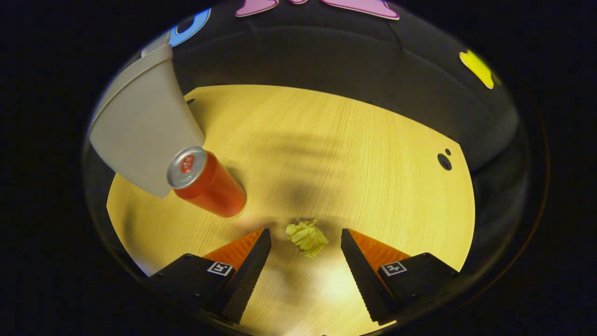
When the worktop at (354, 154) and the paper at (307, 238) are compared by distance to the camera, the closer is the paper.
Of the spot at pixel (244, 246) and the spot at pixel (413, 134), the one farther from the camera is the spot at pixel (413, 134).
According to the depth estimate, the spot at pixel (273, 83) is 0.36 metres from the camera.
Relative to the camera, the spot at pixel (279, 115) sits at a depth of 0.30 metres.
